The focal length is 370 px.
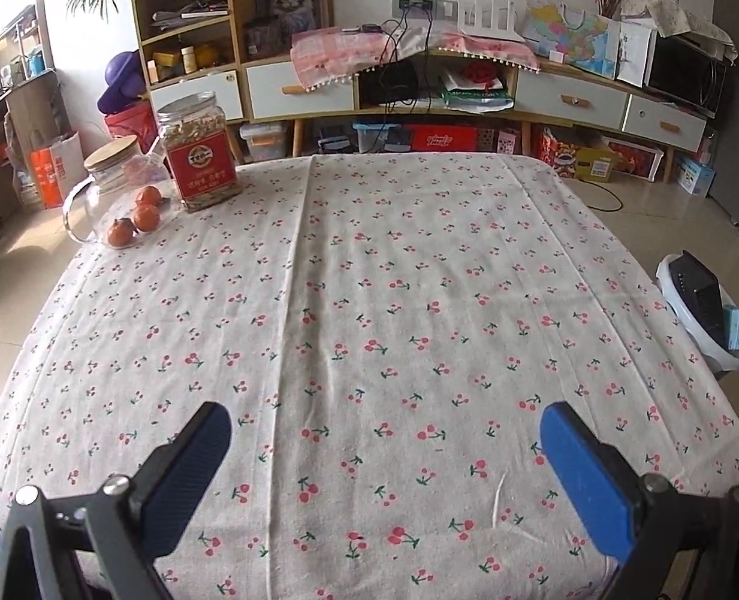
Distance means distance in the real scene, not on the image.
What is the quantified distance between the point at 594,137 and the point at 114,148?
1589mm

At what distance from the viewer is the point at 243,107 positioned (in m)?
1.104

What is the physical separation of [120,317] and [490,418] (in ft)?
1.175

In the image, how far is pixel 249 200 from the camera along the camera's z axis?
45.9cm

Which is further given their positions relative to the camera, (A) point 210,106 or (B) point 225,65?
(B) point 225,65

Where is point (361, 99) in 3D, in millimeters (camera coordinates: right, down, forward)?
(-34, -677, 1116)

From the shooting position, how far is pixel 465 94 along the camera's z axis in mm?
1082

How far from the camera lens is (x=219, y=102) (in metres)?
1.076

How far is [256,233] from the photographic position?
1.330 feet

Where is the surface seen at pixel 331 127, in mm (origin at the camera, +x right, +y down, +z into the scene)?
(-137, -608, 1196)

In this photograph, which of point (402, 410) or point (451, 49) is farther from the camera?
point (451, 49)

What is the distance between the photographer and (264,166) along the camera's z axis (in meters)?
0.533

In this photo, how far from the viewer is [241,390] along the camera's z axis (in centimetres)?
26.1

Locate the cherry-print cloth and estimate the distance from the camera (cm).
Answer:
(376, 298), 33.1 cm

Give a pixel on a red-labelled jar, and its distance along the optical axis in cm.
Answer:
(198,157), 41.2 cm

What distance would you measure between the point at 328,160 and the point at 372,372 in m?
0.379

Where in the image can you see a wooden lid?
[112, 153]

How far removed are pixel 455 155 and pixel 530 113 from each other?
816 mm

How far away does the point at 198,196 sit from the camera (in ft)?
1.466

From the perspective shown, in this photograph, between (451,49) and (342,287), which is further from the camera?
(451,49)
